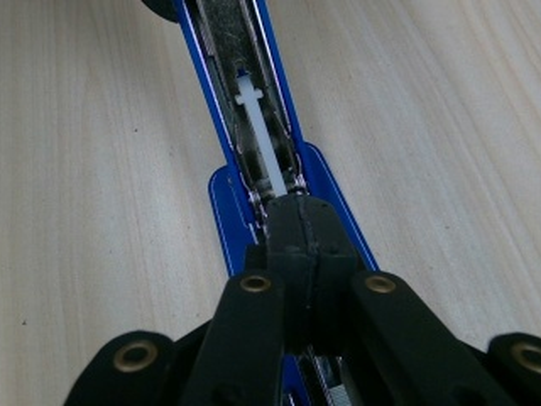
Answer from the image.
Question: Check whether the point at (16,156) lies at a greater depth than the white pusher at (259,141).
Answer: Yes

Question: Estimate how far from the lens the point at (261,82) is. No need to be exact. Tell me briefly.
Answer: Its depth is about 9 centimetres.

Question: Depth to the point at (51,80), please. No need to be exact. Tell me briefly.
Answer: Depth: 18 centimetres.

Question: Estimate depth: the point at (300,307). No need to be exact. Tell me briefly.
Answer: 8 centimetres.

